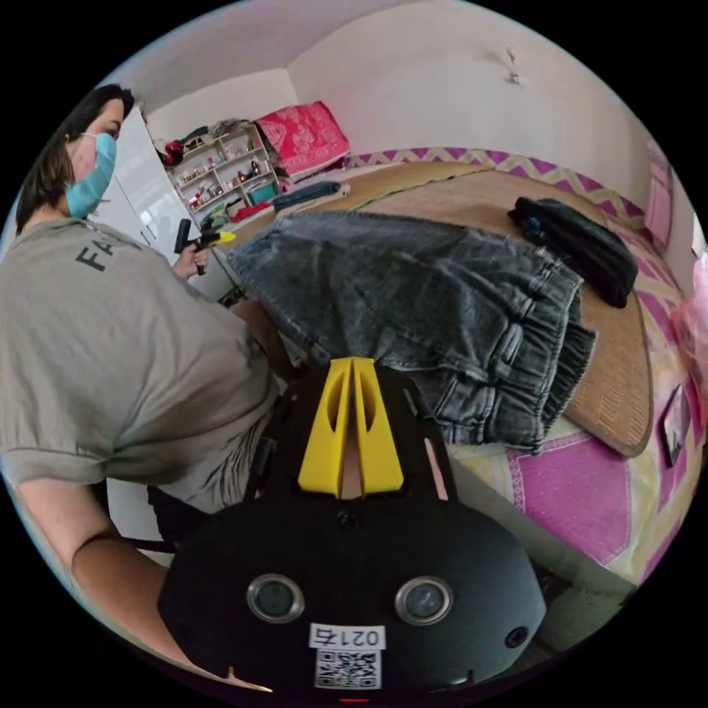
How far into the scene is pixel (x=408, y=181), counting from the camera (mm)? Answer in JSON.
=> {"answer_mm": 1079}
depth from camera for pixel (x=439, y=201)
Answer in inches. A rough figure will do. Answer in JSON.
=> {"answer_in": 30}
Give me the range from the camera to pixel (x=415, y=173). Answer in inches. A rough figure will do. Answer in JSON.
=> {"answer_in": 48}
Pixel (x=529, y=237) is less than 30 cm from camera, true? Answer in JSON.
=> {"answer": false}
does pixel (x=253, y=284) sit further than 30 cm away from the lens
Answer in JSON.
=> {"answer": true}
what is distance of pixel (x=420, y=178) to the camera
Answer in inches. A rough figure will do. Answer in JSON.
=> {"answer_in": 42}
